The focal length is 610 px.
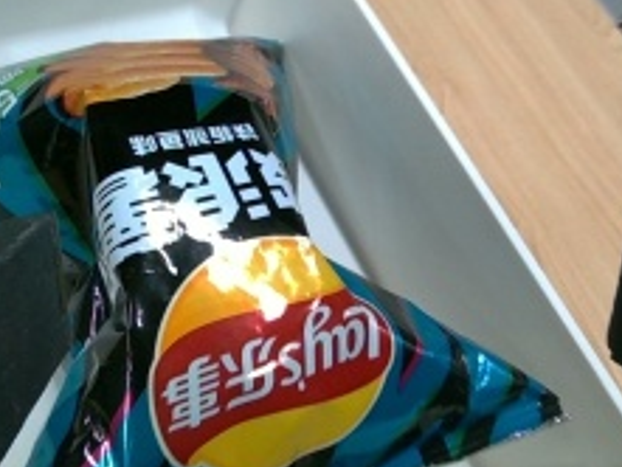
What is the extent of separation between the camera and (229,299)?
0.447 feet

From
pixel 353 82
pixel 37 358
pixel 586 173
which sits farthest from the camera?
pixel 586 173

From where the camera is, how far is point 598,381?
201mm

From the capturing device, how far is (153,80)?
0.17 meters

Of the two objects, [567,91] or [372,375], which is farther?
[567,91]

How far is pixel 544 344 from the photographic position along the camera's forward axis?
21.3cm

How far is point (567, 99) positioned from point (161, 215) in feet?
1.04

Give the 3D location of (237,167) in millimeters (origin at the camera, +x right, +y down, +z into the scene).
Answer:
(-18, -17, 153)

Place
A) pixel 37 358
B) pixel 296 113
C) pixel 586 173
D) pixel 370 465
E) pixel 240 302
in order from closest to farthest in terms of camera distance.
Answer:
1. pixel 37 358
2. pixel 240 302
3. pixel 370 465
4. pixel 296 113
5. pixel 586 173

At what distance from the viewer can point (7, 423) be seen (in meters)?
0.08

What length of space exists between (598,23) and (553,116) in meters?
0.11

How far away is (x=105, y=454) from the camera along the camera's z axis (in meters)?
0.13

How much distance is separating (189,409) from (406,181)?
5.57 inches

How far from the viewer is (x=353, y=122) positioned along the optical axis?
259mm

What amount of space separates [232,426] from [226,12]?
0.23 metres

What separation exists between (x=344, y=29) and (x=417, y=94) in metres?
0.05

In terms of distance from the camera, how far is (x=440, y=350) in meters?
0.17

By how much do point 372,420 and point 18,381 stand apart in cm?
9.5

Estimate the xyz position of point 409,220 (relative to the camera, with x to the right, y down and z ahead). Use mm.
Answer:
(40, -5, 250)

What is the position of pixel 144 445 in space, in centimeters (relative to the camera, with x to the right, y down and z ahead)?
(-3.5, 4.5, 13.0)

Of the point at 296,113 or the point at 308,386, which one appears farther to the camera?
the point at 296,113

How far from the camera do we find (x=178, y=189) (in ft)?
0.47

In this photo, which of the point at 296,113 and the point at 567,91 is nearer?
the point at 296,113
